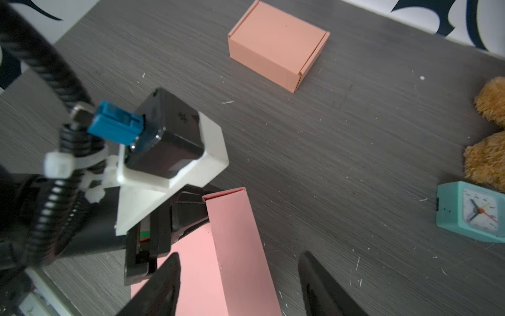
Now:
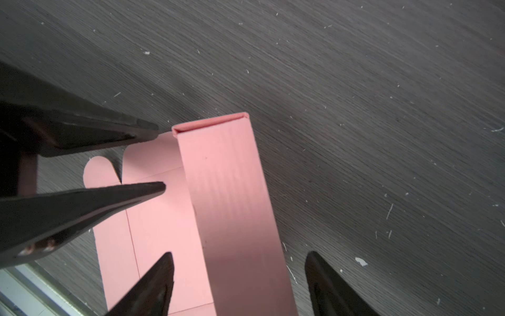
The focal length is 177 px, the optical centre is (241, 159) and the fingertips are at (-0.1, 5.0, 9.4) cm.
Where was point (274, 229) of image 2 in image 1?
[267, 268]
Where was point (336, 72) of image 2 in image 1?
[308, 161]
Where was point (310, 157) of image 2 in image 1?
[294, 220]
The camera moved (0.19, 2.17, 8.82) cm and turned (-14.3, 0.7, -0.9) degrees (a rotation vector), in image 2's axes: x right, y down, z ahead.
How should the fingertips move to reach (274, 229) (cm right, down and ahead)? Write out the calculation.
In image 1: (267, 268)
Lens distortion: small, but non-square pixels can throw off triangulation
Depth: about 9.2 cm
Right of the camera: about 1.7 cm
Down from the camera: about 3.4 cm
Offset = (right, down, depth) - fingertips = (1.7, 3.4, 9.2) - (-0.1, 5.0, 9.4) = (1.8, -1.6, -0.2) cm
Between the fingers? maybe
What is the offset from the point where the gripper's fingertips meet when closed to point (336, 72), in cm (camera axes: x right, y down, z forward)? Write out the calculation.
In image 1: (308, 161)
Lens distortion: small, but non-square pixels can throw off triangulation
Depth: about 19.4 cm
Right of the camera: about 10.5 cm
Down from the camera: about -8.9 cm
Offset = (right, down, depth) - fingertips = (10.5, -8.9, 19.4) - (-0.1, 5.0, 9.4) = (10.6, -13.9, 10.0) cm
Between the fingers? no
